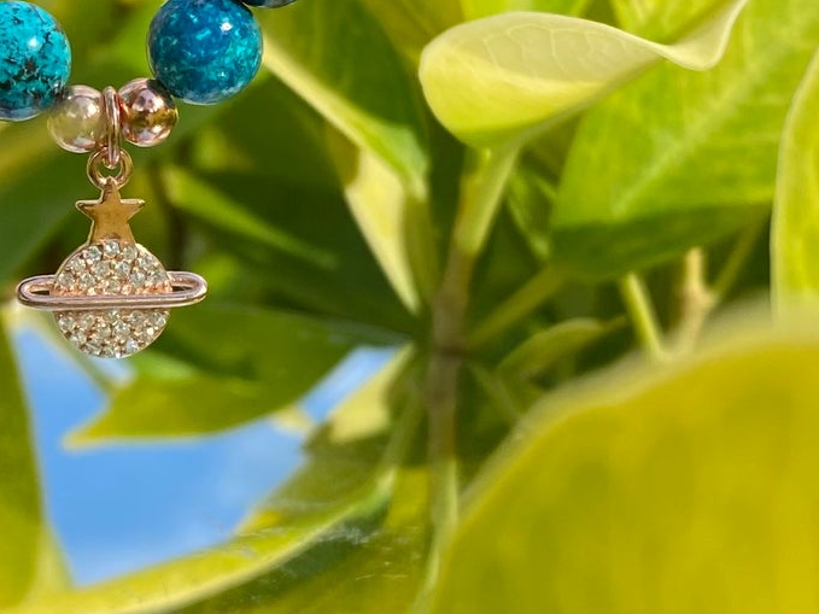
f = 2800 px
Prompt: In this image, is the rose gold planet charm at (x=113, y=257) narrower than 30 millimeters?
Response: yes

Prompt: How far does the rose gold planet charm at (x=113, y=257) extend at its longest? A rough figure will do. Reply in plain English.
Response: A ruler laid along the rose gold planet charm at (x=113, y=257) would read about 19 millimeters.

